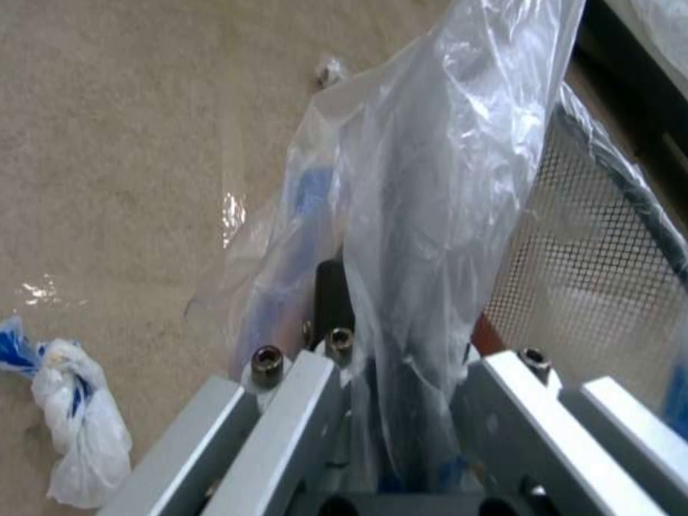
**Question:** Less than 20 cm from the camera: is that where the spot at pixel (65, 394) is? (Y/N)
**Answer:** N

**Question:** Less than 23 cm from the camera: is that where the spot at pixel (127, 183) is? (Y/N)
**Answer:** N

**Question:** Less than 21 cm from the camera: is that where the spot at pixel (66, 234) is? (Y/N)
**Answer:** N

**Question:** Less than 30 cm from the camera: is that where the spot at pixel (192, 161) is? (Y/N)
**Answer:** N

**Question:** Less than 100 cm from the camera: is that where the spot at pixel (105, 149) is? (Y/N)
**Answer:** Y

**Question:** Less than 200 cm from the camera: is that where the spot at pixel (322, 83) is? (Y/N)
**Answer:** Y

